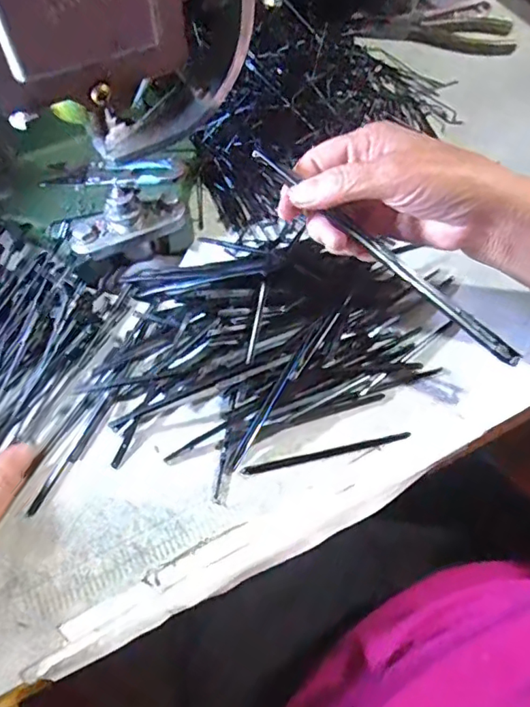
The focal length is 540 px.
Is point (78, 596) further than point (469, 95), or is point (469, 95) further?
point (469, 95)

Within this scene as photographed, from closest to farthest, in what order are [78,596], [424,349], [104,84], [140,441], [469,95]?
[104,84], [78,596], [140,441], [424,349], [469,95]

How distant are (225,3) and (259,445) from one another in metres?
0.232

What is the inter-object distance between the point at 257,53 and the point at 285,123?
0.058 m

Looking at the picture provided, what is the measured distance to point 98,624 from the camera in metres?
0.272

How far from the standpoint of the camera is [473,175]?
283 mm

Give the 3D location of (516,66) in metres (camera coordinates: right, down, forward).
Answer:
(0.237, -0.270, 0.503)

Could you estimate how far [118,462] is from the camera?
0.311 meters

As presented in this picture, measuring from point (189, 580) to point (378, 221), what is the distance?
0.232m

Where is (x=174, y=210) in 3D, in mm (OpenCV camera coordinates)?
(-60, -95, 363)

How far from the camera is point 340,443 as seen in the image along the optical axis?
1.044 ft

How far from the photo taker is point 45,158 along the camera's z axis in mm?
395

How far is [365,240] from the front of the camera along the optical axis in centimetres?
30.3

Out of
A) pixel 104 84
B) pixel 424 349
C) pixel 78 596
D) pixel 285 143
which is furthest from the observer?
pixel 285 143

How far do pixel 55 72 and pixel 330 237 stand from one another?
156 mm

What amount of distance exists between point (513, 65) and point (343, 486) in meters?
0.443

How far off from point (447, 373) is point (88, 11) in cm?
26.9

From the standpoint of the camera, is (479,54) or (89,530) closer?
(89,530)

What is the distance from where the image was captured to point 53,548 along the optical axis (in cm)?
29.0

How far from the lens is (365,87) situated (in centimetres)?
46.0

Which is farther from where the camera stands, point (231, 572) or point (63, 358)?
point (63, 358)

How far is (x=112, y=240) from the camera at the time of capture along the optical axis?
35.5 cm

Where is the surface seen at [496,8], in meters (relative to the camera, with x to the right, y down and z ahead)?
(0.231, -0.345, 0.535)
